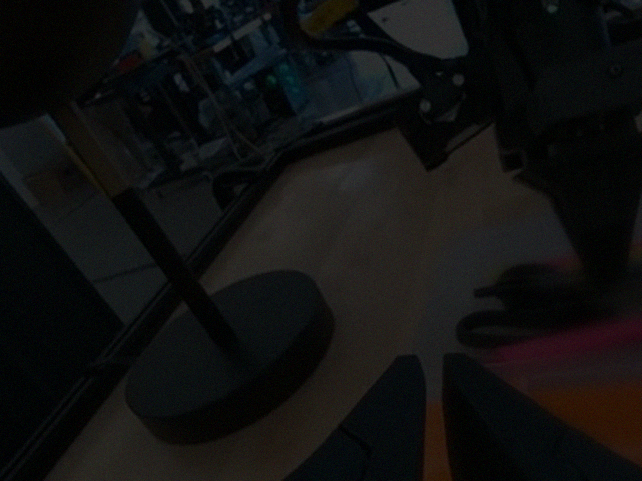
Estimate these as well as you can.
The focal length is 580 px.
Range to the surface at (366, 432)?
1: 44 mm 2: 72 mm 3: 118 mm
2
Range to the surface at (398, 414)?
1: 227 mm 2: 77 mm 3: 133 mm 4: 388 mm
2
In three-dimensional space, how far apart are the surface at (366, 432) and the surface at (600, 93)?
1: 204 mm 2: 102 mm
1
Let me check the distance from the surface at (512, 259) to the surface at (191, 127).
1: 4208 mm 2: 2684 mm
1
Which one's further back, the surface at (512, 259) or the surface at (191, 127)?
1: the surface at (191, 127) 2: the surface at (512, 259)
1
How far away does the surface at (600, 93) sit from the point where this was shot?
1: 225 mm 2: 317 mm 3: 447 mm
1
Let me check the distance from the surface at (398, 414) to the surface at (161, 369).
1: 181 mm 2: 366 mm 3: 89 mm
2
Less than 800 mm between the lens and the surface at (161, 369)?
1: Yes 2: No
1
